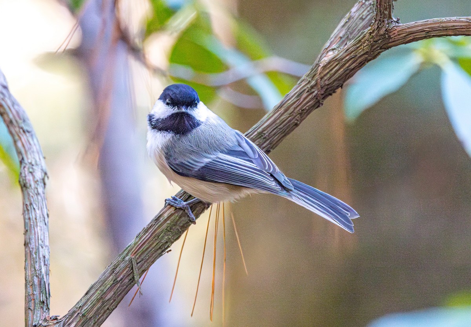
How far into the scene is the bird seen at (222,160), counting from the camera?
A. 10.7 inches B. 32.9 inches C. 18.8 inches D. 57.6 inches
A.
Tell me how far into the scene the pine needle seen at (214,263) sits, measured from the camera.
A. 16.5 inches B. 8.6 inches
B.
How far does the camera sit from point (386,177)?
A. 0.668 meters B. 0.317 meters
B.
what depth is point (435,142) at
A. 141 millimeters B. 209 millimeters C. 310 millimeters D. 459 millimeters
C.
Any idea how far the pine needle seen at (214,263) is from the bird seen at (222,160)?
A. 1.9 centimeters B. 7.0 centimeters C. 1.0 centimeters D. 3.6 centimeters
B.
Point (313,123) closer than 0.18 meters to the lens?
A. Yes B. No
B.
